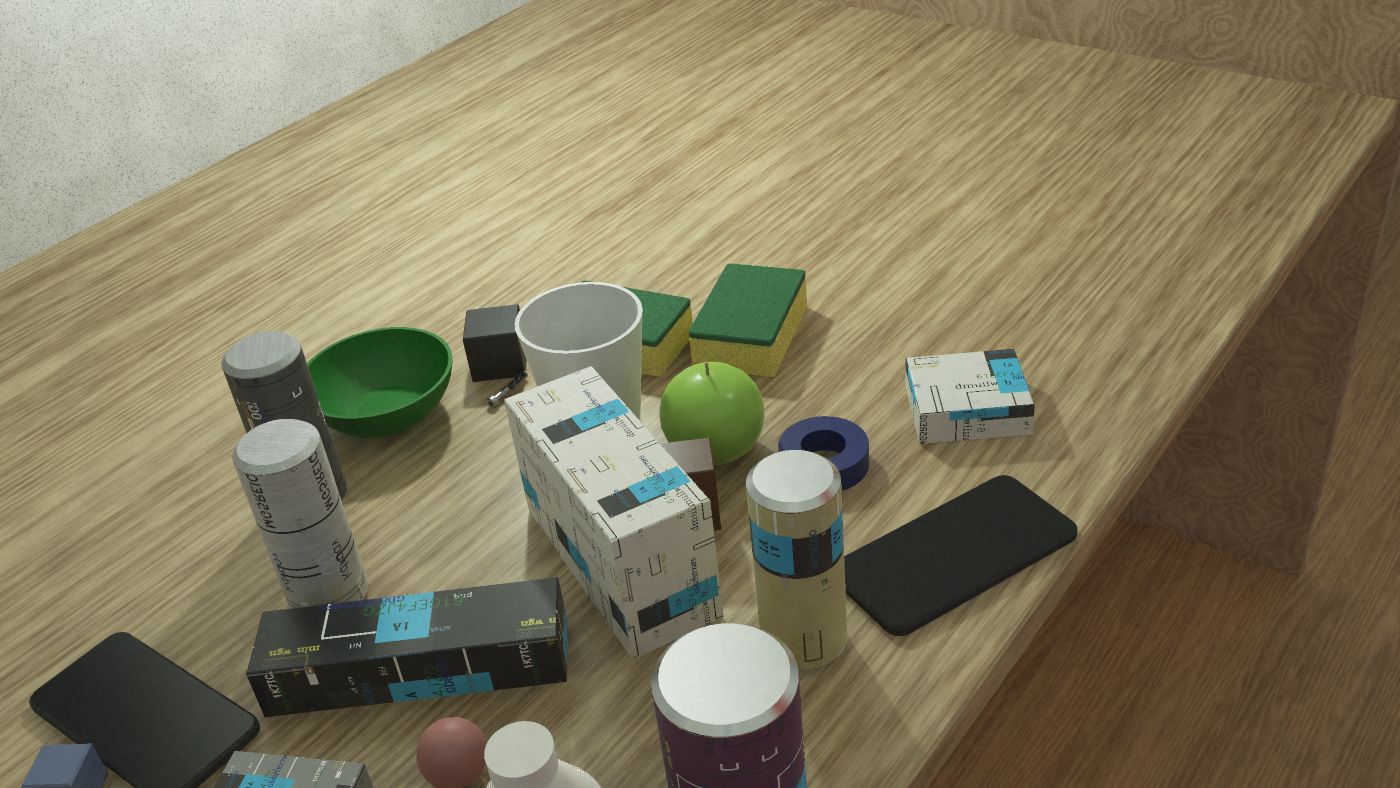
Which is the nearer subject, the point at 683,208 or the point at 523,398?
the point at 523,398

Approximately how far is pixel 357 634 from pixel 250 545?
0.591 feet

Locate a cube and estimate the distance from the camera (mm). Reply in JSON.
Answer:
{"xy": [493, 343], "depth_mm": 1066}

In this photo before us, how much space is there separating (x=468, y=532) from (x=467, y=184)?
53.4cm

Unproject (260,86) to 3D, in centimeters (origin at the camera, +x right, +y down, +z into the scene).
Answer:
(-48.4, -33.9, 148.6)

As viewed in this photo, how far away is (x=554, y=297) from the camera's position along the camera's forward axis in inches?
39.19

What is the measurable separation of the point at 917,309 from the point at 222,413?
57.1 cm

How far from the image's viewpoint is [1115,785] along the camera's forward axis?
1488 millimetres

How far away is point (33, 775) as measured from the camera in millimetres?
764

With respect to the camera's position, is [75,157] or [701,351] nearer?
[701,351]

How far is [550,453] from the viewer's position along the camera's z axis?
0.843 meters

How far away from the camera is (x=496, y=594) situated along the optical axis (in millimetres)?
831

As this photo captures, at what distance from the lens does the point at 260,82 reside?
1.485 metres

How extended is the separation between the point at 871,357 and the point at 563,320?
0.805ft

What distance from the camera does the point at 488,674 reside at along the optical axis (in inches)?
32.01

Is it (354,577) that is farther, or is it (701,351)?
(701,351)

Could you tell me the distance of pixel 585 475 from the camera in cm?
82.3

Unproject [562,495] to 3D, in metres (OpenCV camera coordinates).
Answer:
(-0.086, 0.063, 0.842)
